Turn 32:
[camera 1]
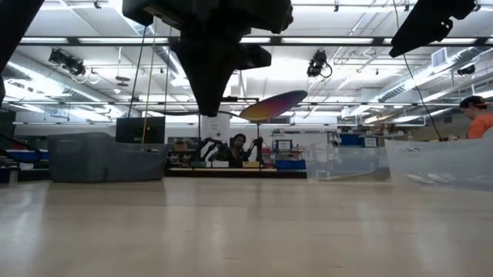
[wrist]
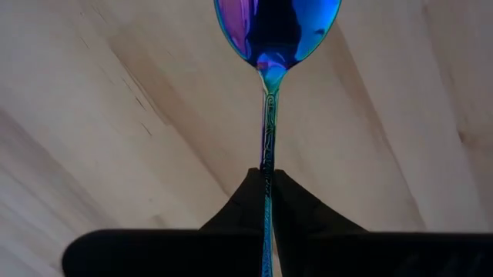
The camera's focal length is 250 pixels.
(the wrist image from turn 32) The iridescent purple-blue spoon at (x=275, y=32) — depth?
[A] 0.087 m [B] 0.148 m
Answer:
[A]
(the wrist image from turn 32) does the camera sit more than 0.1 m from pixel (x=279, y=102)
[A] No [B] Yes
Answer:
[B]
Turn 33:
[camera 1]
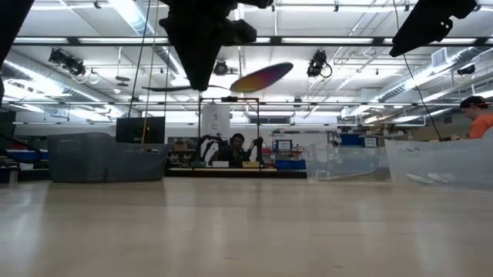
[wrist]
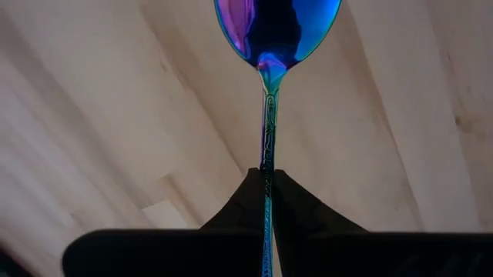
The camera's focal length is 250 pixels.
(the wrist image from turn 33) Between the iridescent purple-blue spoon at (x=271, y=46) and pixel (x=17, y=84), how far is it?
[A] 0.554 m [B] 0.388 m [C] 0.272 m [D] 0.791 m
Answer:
[C]
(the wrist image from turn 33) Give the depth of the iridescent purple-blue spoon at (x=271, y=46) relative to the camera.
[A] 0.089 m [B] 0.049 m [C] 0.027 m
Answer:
[A]
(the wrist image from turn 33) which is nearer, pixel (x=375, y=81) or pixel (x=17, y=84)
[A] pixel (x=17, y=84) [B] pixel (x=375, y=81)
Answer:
[B]
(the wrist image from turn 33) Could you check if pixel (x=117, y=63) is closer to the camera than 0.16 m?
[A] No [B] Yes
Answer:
[A]
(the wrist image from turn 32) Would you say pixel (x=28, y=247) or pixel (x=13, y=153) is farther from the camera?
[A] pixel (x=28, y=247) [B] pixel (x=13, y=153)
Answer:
[A]
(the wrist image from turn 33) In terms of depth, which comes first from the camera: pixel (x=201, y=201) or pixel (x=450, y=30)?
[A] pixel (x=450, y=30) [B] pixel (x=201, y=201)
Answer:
[A]
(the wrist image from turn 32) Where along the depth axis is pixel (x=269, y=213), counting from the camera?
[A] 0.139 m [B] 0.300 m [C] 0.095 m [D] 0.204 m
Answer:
[C]
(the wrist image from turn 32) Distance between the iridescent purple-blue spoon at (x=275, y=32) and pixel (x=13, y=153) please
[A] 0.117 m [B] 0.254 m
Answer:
[B]
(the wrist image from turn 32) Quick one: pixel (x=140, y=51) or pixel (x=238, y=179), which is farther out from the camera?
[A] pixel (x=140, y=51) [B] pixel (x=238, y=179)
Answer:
[B]
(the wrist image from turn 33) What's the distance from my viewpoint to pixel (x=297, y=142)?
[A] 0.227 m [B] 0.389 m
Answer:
[A]
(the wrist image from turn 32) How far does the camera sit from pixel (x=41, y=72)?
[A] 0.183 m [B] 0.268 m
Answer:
[A]
